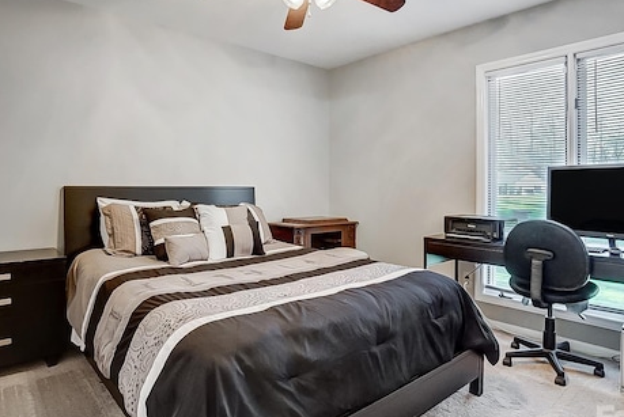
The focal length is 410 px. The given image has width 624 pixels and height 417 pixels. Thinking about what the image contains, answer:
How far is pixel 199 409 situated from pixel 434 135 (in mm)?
3399

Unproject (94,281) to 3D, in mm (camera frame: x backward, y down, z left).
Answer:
(-2390, 428, 1277)

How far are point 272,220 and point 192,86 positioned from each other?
1670 millimetres

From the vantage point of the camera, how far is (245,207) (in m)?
3.51

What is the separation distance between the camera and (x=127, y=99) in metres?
3.49

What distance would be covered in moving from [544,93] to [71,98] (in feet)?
12.5

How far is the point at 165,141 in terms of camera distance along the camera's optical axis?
12.3 feet

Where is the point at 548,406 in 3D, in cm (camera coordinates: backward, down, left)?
(-240, 112, -134)

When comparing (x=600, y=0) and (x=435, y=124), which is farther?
(x=435, y=124)

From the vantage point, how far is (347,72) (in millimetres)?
4881

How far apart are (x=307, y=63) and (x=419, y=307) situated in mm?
3573

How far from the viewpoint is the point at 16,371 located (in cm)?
273

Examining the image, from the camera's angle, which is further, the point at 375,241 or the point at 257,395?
the point at 375,241

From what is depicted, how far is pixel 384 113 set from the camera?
176 inches

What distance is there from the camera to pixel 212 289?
2.09 meters

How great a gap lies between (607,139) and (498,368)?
1844 millimetres

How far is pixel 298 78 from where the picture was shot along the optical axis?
15.8 feet

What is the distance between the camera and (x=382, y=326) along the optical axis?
1908mm

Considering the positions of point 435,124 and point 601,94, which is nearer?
point 601,94

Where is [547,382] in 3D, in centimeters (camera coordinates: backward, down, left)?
(-270, 110, -150)

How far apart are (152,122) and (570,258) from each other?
3406 millimetres

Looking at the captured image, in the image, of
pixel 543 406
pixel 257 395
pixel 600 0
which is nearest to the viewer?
pixel 257 395

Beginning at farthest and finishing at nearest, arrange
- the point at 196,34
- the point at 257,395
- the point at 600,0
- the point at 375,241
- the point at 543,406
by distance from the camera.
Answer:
the point at 375,241 → the point at 196,34 → the point at 600,0 → the point at 543,406 → the point at 257,395
